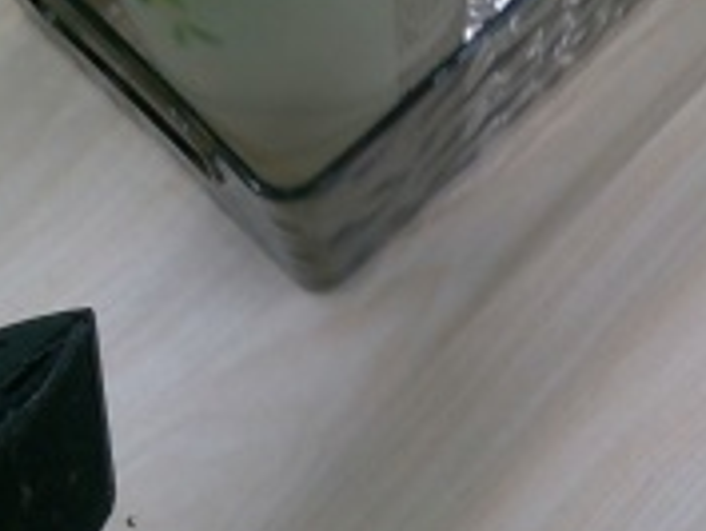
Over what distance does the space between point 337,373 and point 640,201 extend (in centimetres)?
10.8

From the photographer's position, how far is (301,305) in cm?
26.2

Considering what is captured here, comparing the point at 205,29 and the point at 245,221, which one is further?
the point at 245,221

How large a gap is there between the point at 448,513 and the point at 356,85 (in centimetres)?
12.2

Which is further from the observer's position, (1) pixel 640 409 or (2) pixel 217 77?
(1) pixel 640 409

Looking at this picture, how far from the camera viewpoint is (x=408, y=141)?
21.3 centimetres

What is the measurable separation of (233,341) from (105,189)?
6.5 centimetres

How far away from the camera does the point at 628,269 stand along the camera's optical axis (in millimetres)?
257

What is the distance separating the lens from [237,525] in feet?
0.798

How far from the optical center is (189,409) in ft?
0.837

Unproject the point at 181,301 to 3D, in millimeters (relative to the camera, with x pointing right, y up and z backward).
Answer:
(-50, -11, -266)

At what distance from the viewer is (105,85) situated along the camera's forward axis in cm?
27.7

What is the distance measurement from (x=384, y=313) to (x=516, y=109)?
0.074 meters

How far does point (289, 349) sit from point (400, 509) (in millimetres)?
57

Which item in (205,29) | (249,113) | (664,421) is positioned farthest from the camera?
(664,421)

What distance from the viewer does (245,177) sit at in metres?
0.195

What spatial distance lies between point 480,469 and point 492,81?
0.107 m

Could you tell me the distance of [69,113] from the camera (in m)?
0.290

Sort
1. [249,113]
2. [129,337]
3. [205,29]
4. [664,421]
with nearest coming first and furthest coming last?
[205,29]
[249,113]
[664,421]
[129,337]

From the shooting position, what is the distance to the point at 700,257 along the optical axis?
25.6 cm

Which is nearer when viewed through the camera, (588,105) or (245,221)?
(245,221)

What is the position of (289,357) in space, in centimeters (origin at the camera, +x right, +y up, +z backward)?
(-1.8, -2.7, -25.8)

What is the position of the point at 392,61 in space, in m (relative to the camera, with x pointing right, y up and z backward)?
(0.009, 0.043, -0.185)
